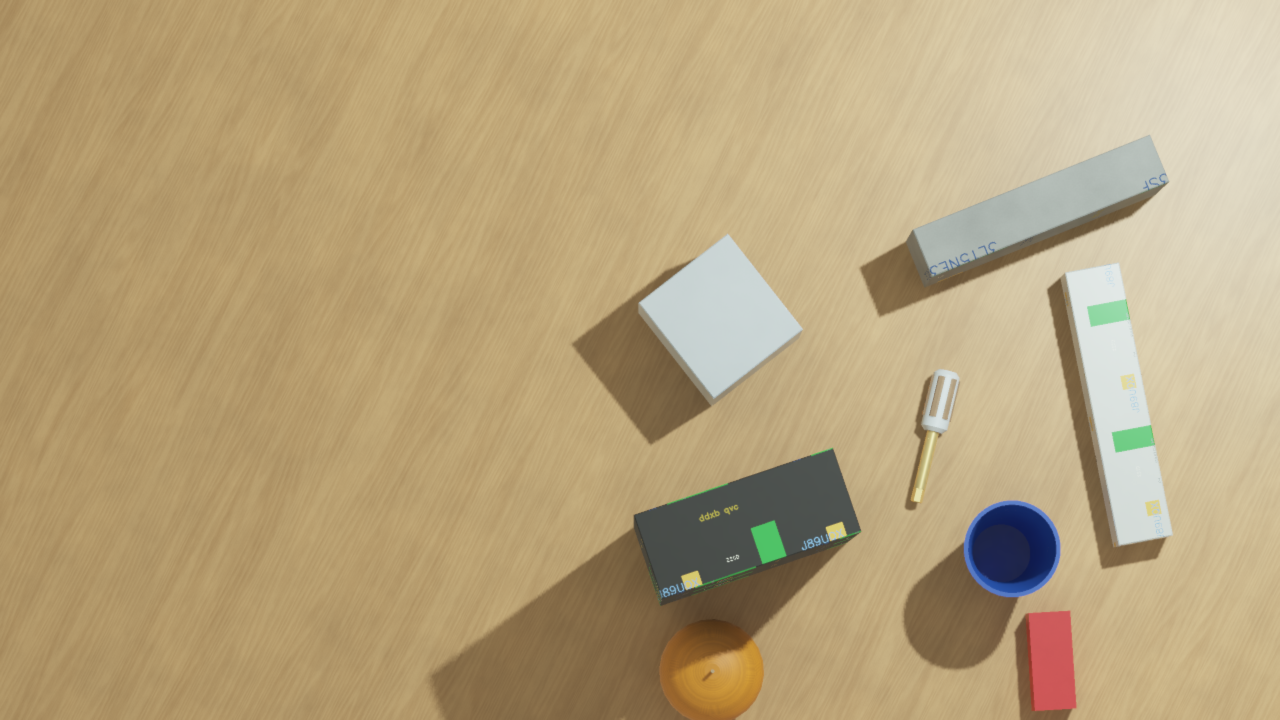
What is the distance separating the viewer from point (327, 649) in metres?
3.32

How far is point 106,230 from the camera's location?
3.34 meters

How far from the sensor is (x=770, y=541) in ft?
10.20

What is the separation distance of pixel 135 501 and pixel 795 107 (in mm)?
564

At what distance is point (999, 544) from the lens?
3321mm

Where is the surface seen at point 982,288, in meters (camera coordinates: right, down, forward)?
(0.251, -0.052, 3.340)

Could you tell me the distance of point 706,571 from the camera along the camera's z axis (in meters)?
3.11

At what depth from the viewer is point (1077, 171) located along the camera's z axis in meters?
3.26

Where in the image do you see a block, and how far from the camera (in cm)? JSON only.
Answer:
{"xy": [1051, 660], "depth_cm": 329.1}

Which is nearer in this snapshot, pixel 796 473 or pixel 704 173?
pixel 796 473

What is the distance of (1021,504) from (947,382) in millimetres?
131

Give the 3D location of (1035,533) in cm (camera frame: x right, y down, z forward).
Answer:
(28.5, 12.5, 328.3)

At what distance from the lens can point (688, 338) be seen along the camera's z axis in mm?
3253

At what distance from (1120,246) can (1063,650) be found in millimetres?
301

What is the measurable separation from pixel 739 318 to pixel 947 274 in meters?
0.16

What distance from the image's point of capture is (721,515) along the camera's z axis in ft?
10.21

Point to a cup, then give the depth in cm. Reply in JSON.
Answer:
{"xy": [1012, 548], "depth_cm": 332.1}

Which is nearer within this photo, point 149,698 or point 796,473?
point 796,473
